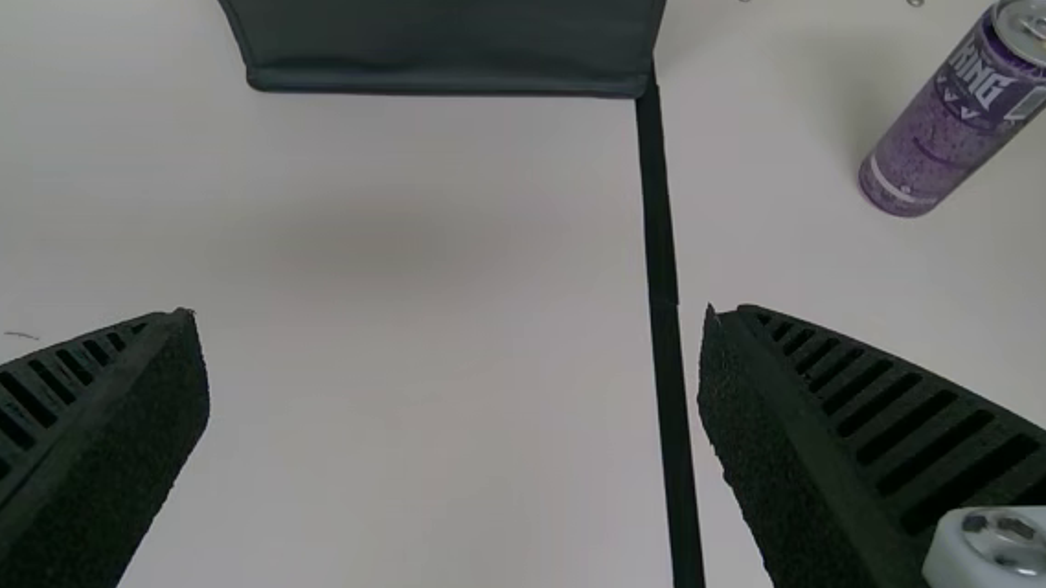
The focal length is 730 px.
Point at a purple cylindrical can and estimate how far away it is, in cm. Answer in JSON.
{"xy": [1028, 45], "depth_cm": 36.8}
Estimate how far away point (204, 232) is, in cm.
49.0
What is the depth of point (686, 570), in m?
0.402
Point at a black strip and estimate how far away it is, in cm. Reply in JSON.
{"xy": [653, 155], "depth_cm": 52.0}
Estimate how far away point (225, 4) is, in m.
0.475
